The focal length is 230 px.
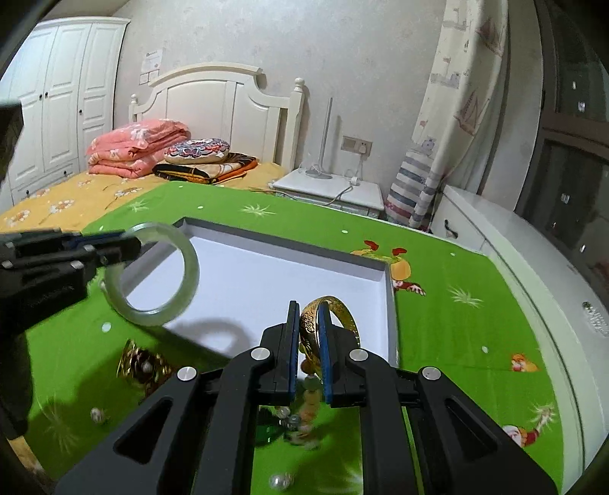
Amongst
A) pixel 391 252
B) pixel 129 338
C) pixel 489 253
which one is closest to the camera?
pixel 129 338

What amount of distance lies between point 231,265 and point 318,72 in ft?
4.30

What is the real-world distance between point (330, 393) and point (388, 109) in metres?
1.40

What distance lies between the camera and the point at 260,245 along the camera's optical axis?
0.30m

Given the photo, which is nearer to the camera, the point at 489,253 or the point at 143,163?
the point at 489,253

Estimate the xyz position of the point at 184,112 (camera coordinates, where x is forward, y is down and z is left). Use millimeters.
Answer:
(1297, -993, 869)

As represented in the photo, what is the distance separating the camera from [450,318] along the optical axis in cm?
24.9

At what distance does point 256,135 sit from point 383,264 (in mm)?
1323

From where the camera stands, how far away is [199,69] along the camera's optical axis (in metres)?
1.10

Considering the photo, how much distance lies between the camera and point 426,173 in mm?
898

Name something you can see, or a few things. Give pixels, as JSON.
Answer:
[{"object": "gold bangle", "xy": [345, 312]}, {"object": "bed", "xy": [76, 190]}]

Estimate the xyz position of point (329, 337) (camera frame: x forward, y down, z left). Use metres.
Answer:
(0.083, 0.032, -0.009)

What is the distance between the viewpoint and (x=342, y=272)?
0.962 ft

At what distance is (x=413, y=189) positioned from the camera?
0.95 metres

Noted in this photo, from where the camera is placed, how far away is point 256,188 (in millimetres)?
1044

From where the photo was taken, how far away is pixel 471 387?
0.539 feet

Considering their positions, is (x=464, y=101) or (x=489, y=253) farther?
(x=464, y=101)

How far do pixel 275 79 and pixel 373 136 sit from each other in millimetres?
689
